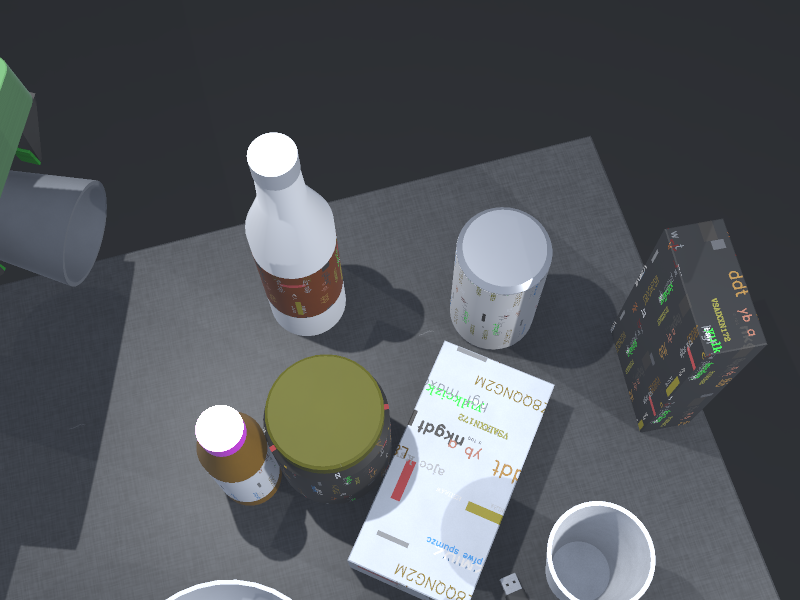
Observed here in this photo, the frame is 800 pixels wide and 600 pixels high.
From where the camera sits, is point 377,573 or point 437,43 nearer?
point 377,573

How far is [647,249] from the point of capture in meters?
1.634

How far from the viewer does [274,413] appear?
25.91 inches

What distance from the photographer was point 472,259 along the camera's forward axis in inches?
26.90

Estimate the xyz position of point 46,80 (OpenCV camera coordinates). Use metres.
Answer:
(-0.621, -0.386, 1.765)

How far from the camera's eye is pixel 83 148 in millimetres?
1713

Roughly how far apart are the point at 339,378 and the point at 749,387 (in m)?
1.055

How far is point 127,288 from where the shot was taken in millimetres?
810

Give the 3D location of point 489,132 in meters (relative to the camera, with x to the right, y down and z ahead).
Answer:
(0.153, -0.287, 1.719)

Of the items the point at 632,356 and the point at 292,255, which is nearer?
the point at 292,255

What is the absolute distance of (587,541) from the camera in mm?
725

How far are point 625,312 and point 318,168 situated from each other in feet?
3.367

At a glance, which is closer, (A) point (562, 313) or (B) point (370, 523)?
(B) point (370, 523)

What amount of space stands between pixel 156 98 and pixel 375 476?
3.967 ft

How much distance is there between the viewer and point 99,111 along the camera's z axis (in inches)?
68.51

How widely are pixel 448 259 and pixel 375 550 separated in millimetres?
247

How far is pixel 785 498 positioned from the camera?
4.861 ft
